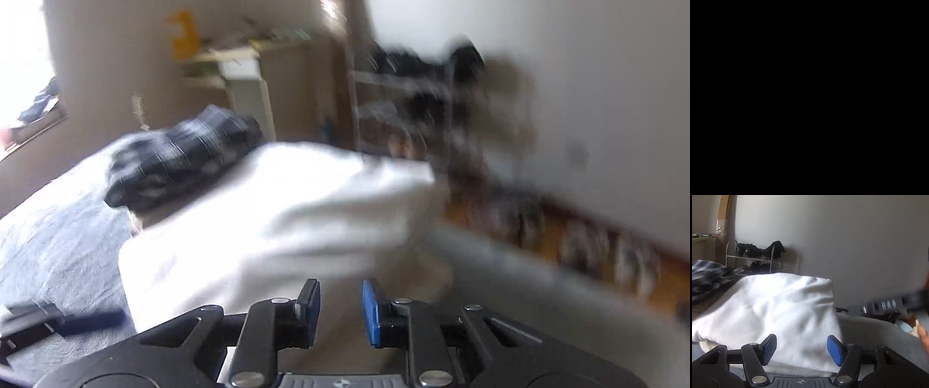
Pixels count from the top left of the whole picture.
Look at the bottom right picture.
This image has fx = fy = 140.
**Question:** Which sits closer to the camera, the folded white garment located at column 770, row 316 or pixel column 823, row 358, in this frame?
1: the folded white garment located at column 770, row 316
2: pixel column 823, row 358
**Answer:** 2

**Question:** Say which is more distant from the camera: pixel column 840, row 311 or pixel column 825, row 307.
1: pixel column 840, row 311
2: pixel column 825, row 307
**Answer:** 1

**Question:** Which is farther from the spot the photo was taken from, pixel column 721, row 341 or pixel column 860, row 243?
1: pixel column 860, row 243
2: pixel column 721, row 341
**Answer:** 1

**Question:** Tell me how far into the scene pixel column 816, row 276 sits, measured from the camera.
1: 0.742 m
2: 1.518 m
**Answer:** 2

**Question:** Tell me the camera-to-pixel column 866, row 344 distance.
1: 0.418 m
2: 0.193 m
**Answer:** 1

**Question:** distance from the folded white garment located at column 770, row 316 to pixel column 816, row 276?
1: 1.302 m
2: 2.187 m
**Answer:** 1

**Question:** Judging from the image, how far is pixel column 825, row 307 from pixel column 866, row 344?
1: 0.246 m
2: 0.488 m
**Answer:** 1

